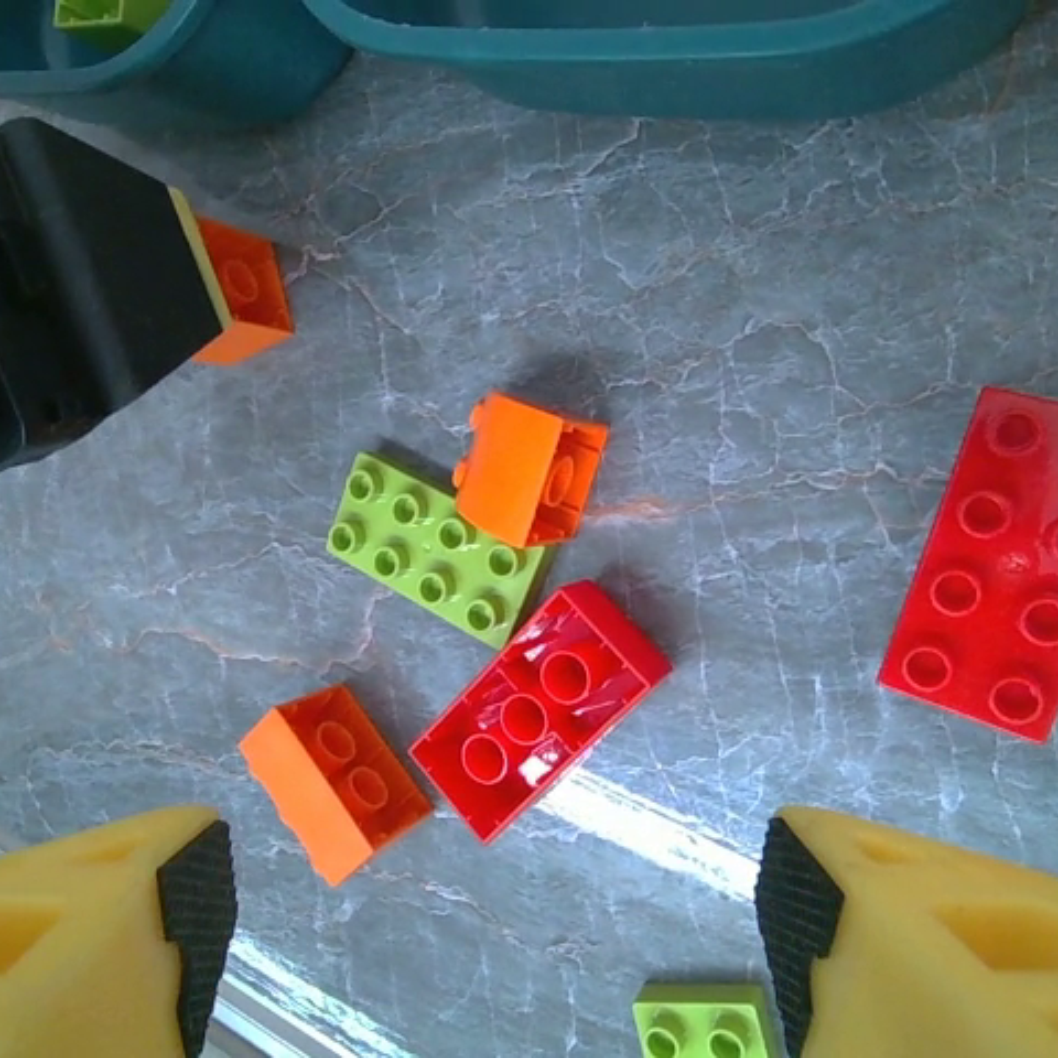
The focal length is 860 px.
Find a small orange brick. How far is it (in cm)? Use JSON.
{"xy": [333, 776], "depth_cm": 23.2}
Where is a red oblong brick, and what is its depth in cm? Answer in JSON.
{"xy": [1023, 563], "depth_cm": 16.3}
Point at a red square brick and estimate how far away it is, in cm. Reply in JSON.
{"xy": [538, 710], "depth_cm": 21.2}
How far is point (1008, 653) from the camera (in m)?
0.166
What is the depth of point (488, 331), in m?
0.235
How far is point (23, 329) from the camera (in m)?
0.164
